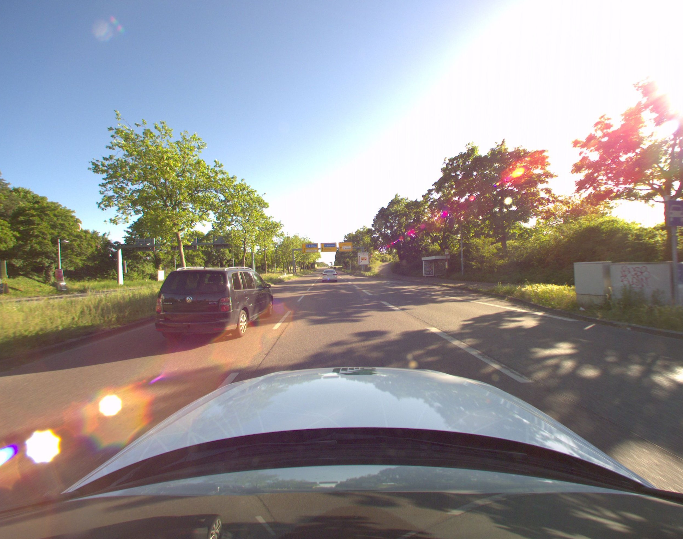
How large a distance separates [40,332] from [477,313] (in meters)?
10.5

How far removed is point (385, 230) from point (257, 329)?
33616 millimetres

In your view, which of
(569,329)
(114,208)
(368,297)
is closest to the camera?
(569,329)

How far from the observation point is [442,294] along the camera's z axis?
1383cm

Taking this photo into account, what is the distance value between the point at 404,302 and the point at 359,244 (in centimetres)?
5766

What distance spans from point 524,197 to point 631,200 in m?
5.83

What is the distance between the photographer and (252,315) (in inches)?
276

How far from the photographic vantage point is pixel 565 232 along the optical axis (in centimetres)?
1623

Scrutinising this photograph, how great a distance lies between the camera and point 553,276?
1441cm

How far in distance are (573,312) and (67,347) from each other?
12045 mm

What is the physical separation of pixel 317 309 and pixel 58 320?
258 inches

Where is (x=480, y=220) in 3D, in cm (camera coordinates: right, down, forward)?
(1409, -489, 2624)

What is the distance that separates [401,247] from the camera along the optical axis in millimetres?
37623

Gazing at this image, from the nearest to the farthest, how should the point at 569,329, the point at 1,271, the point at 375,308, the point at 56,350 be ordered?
the point at 56,350
the point at 569,329
the point at 375,308
the point at 1,271

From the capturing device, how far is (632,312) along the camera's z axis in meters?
6.21

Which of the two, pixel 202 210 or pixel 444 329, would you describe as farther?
pixel 202 210

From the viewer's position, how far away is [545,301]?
891cm

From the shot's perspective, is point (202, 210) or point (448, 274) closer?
point (202, 210)

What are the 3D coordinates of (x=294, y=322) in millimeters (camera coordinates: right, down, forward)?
(-1323, 1452, 7476)

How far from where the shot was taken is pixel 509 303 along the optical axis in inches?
390

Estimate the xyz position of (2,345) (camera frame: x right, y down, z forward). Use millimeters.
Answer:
(-5872, 1297, 4809)

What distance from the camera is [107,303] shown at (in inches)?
327

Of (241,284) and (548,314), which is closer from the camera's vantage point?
(241,284)
